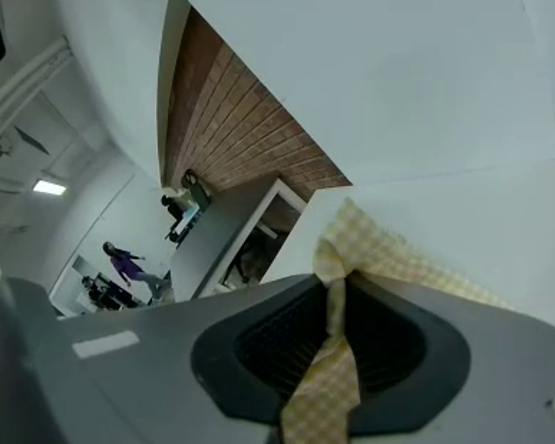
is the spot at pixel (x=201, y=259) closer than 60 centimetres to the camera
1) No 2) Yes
1
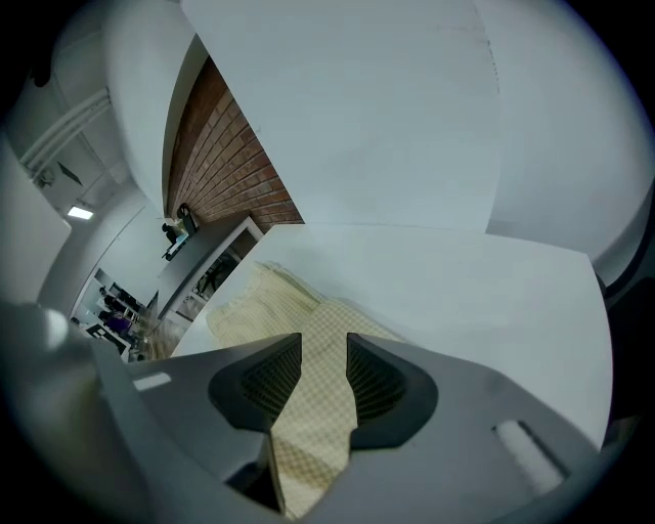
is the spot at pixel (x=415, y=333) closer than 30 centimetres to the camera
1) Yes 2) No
1
